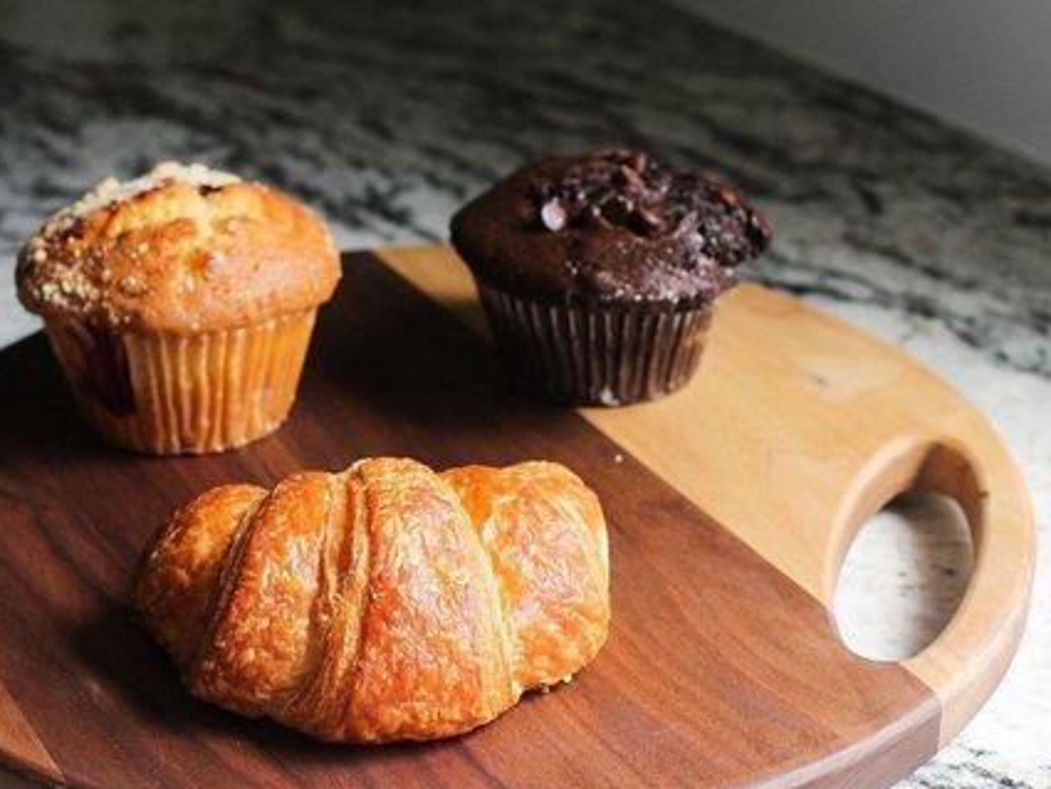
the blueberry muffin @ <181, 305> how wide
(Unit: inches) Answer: The width of the blueberry muffin @ <181, 305> is 3 inches.
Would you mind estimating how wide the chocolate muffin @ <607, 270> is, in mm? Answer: The chocolate muffin @ <607, 270> is approximately 87 millimetres in width.
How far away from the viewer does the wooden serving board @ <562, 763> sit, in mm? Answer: The distance from the camera to the wooden serving board @ <562, 763> is 745 millimetres.
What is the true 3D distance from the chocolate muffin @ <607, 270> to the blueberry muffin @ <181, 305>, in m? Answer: Taking depth into account, the chocolate muffin @ <607, 270> and the blueberry muffin @ <181, 305> are 0.12 metres apart.
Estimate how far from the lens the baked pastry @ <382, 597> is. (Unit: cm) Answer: From where the picture was taken, the baked pastry @ <382, 597> is about 74 centimetres away.
